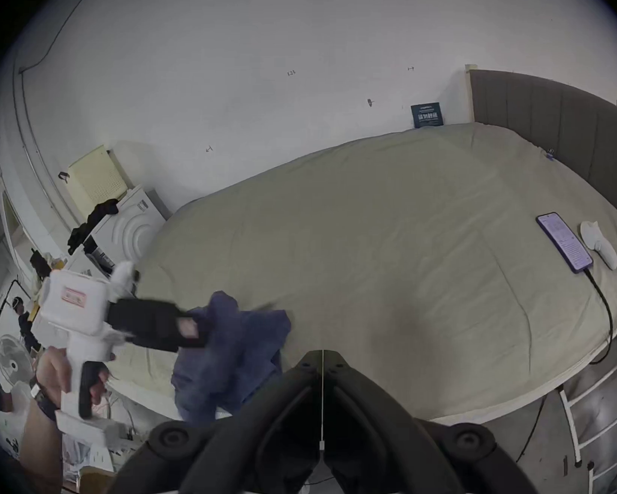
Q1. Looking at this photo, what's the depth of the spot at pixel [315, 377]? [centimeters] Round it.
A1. about 8 cm

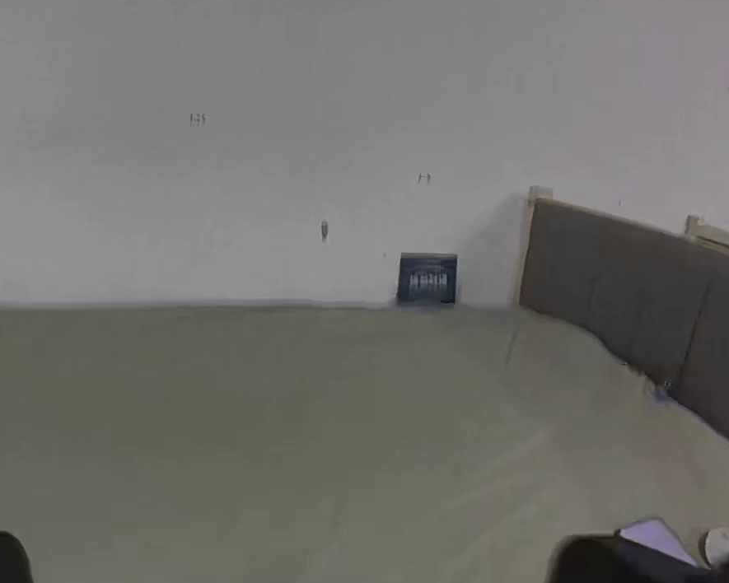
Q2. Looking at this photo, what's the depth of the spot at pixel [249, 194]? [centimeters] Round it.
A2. about 116 cm

